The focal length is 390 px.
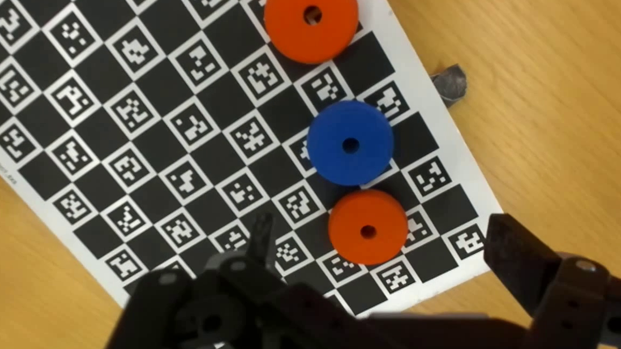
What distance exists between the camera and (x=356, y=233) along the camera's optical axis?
0.599ft

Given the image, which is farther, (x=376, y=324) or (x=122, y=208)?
(x=122, y=208)

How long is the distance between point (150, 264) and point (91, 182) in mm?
52

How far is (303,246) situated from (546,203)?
5.06 inches

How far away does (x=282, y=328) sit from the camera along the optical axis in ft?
0.29

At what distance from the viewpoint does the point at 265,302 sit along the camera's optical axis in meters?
0.09

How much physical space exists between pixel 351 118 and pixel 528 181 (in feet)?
0.34

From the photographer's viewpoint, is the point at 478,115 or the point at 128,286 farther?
the point at 128,286

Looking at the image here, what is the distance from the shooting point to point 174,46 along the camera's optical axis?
171 mm

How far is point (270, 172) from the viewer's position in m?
0.19

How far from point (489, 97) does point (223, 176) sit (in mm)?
134

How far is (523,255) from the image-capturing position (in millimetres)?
133

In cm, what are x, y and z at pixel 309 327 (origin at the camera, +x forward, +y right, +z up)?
(8.4, 0.0, -3.2)

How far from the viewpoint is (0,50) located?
17.6cm

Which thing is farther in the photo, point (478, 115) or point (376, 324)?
point (478, 115)

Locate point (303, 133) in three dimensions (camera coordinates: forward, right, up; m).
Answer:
(0.180, -0.003, 0.019)

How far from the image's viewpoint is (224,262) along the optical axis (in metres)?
0.12

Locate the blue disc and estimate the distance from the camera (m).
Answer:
(351, 130), 0.168 m

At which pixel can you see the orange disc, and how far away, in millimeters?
[368, 219], 180 millimeters
